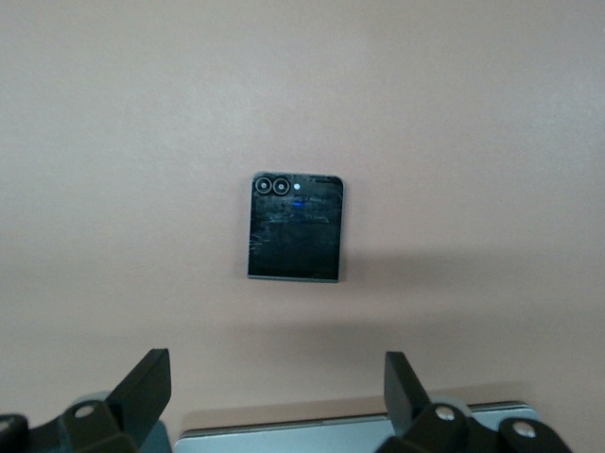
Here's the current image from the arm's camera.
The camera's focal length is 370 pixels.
Q: Checking: how far is the spot at 33,60 from my camera right now? No need to be exact.
A: 29 cm
Q: what depth is the spot at 549,264 at
No need to be exact.
A: 30 cm
Q: Which is farther from the spot the photo was taken from, the spot at 169,392 or the spot at 15,290?
A: The spot at 15,290
Q: What's the distance to the spot at 575,176 from the camera position? No need to be exact.
A: 29 cm
Q: In three-dimensional space, how far apart are the spot at 15,290 and the spot at 33,60? No need to be exact.
A: 19 cm
Q: how far is it the spot at 549,264 to the spot at 347,251
No need to be exact.
A: 17 cm
Q: what is distance of the spot at 347,251 to the camera
No need to be exact.
A: 30 cm
Q: How much distance separates the camera from the spot at 563,247? No need to be exact.
A: 30 cm
